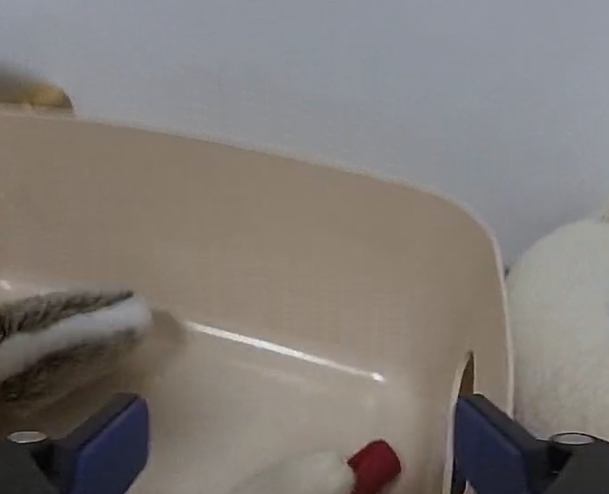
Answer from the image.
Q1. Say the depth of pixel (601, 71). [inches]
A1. 14.5

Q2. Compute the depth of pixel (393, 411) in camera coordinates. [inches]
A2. 13.5

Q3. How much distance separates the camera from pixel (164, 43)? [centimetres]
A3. 42.7

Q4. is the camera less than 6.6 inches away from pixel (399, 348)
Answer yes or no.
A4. No

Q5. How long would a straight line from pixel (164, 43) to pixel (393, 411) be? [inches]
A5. 10.8

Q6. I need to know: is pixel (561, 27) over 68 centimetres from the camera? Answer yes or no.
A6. No

